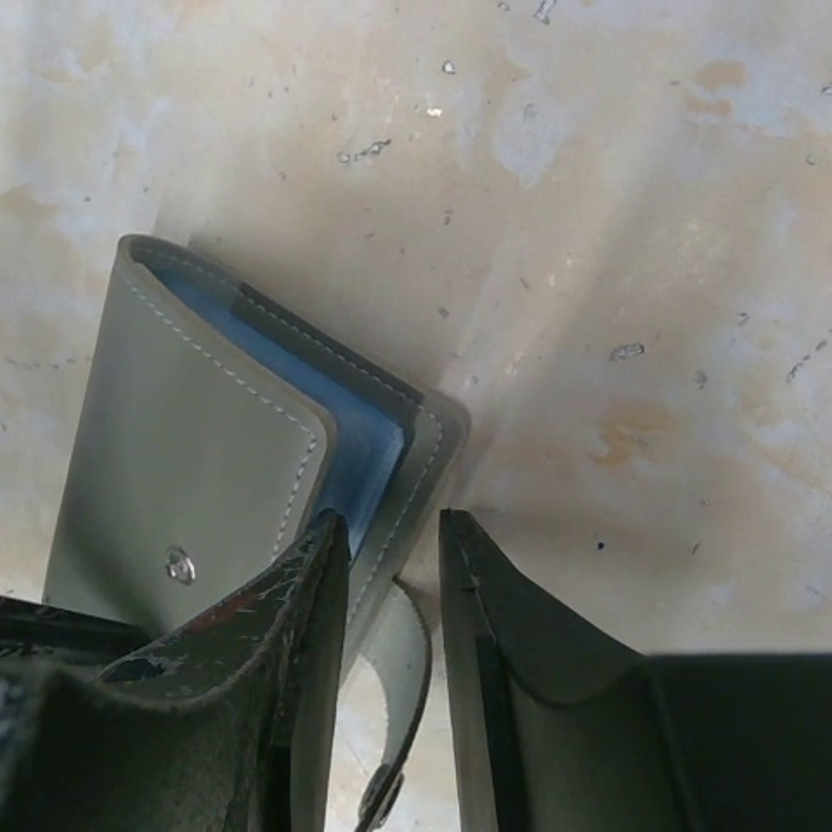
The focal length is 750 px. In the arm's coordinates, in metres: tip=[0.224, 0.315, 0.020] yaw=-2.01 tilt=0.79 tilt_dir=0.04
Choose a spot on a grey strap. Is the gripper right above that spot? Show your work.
Grey strap: pixel (397, 645)
Where the gripper would land: (397, 523)
Error right in the picture ≈ -0.003 m
Error up in the picture ≈ -0.030 m
Picture right, in the arm's axes = (cos(yaw), sin(yaw)) = (cos(-2.01), sin(-2.01)) = (-0.425, -0.905)
Picture up, in the arm's axes = (-sin(yaw), cos(yaw)) = (0.905, -0.425)
Move = error right · picture right + error up · picture up = -0.003 · (-0.425, -0.905) + (-0.030) · (0.905, -0.425) = (-0.026, 0.015) m
Goal = tip + move = (0.224, 0.315) + (-0.026, 0.015) = (0.198, 0.330) m
Distance to move = √((-0.026)² + 0.015²) = 0.030 m
Lined up (within 0.02 m)? 0.030 ≥ 0.02, so no
